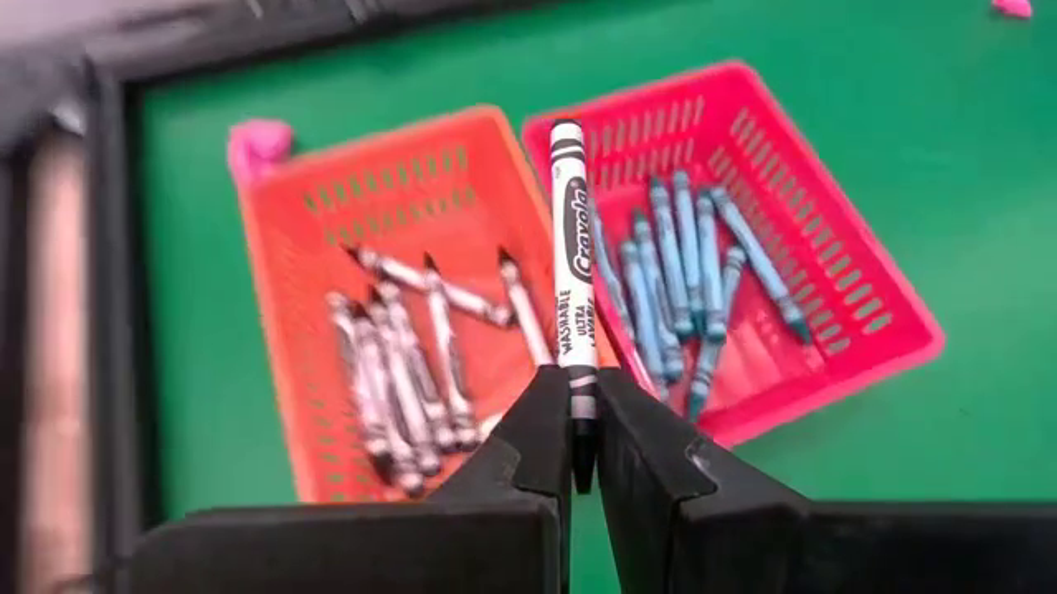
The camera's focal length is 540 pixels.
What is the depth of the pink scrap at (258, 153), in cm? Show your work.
Actual size ≈ 3.2 cm
Endpoints: (228, 153), (289, 153)
Size in the image = 289 − 228 = 61 px
Distance = focal length × actual size ÷ size in the image = 540 × 3.2 ÷ 61 = 28.3 cm
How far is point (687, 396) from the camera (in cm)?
23.5
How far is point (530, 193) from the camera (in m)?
0.217
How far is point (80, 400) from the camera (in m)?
0.234
